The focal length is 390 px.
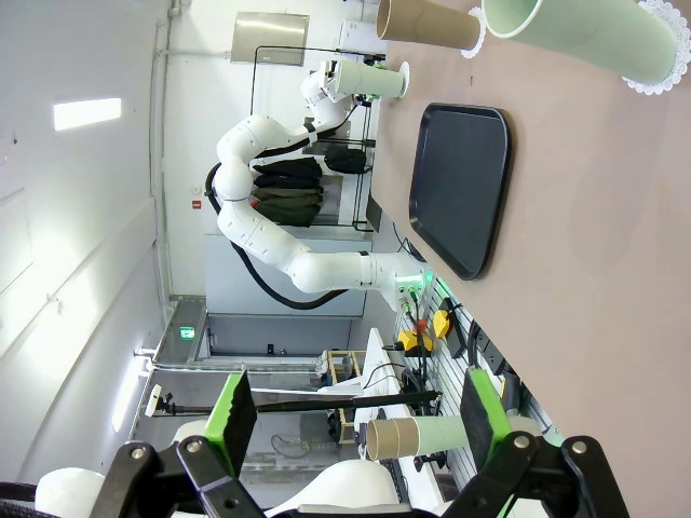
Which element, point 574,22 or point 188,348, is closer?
point 574,22

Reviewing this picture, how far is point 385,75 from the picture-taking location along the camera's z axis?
893mm

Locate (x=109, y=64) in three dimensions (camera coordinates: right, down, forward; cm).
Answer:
(-185.0, -159.4, 233.2)

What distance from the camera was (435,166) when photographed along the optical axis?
72.0 centimetres

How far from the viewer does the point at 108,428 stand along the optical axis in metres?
2.719

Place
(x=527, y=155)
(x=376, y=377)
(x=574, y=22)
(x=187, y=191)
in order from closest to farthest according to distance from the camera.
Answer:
(x=574, y=22) → (x=527, y=155) → (x=376, y=377) → (x=187, y=191)

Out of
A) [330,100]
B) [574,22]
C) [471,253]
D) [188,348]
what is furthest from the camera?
[188,348]

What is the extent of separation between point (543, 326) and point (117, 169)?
3395 millimetres

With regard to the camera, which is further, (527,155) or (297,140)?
(297,140)

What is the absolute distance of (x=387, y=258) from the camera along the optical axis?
43.83 inches

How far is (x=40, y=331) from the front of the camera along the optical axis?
1788 mm

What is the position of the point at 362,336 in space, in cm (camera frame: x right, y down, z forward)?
(19.8, 86.3, 488.9)

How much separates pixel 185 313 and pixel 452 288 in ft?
15.850

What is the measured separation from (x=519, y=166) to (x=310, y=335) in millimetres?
4954

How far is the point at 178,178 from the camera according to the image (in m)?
4.018

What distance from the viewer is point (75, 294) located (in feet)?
7.330

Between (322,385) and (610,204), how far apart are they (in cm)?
361.1

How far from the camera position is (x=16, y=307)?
157.0cm

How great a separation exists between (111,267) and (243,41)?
264.6cm

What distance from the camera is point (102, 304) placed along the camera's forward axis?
8.779 feet

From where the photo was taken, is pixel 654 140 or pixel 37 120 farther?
pixel 37 120

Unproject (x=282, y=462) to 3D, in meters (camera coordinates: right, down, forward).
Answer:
(-0.740, 2.233, 4.049)

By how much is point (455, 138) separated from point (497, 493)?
649 mm
